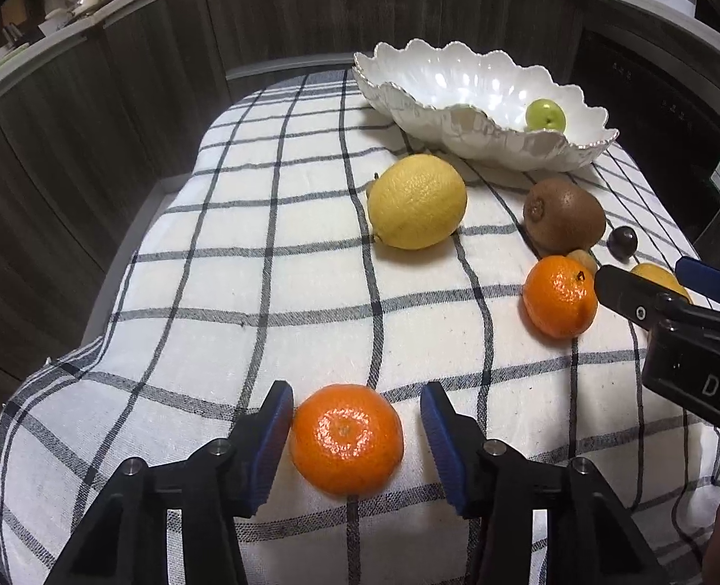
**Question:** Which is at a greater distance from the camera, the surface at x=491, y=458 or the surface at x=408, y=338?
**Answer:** surface at x=408, y=338

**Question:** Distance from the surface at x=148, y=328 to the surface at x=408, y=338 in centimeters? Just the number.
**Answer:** 16.1

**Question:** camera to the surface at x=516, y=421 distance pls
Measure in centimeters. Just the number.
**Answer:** 13.3

